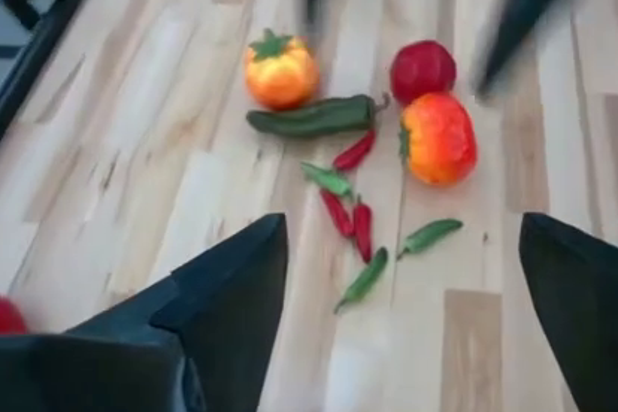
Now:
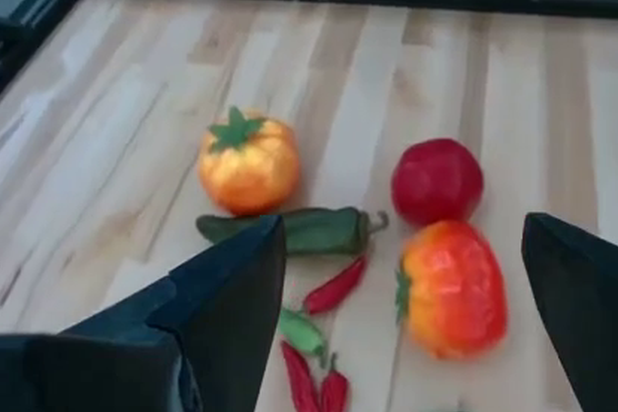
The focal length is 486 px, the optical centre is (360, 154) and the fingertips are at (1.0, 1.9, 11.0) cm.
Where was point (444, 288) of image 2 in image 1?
[433, 130]
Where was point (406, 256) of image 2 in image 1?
[405, 116]
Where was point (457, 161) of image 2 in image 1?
[437, 55]
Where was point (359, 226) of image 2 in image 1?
[368, 106]
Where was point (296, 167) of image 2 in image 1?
[316, 73]
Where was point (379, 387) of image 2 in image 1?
[392, 209]
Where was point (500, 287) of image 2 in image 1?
[471, 130]
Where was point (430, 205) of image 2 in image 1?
[419, 85]
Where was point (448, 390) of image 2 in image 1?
[440, 205]
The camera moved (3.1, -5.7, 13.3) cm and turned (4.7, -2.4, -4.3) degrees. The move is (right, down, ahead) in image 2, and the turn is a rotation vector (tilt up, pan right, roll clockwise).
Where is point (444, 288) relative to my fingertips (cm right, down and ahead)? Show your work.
Match in image 1: (433, 130)
Lens distortion: small
With the camera's turn undone = (433, 130) rotated by (-4.7, 2.4, 4.3) degrees = (454, 176)
Parallax in y = 176 - 288 = -112 px
Pixels from centre = 176 - 154 = 22 px
Depth = (focal length * move down - pixels from centre * move ahead) / parallax = (486 * (-5.7) - 22 * 13.3) / (-112) = (-2770.2 - 292.6) / (-112) = -3062.8 / (-112) = 27.3 cm
Right of the camera = (x - centre x) * depth / focal length = (444 - 360) * 27.3 / 486 = 4.7 cm
Down from the camera = (y - centre y) * depth / focal length = (288 - 154) * 27.3 / 486 = 7.5 cm
Offset = (right, down, depth) - fingertips = (4.7, 7.5, 27.3) - (1.0, 1.9, 11.0) = (3.7, 5.6, 16.3) cm
Would the fingertips close on that exact spot? no
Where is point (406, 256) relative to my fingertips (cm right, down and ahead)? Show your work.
Match in image 1: (405, 116)
Lens distortion: small
With the camera's turn undone = (405, 116) rotated by (-4.7, 2.4, 4.3) degrees = (427, 160)
Parallax in y = 160 - 256 = -96 px
Pixels from centre = 160 - 154 = 6 px
Depth = (focal length * move down - pixels from centre * move ahead) / parallax = (486 * (-5.7) - 6 * 13.3) / (-96) = (-2770.2 - 79.8) / (-96) = -2850 / (-96) = 29.7 cm
Right of the camera = (x - centre x) * depth / focal length = (406 - 360) * 29.7 / 486 = 2.8 cm
Down from the camera = (y - centre y) * depth / focal length = (256 - 154) * 29.7 / 486 = 6.2 cm
Offset = (right, down, depth) - fingertips = (2.8, 6.2, 29.7) - (1.0, 1.9, 11.0) = (1.8, 4.3, 18.7) cm
Would the fingertips close on that exact spot? no
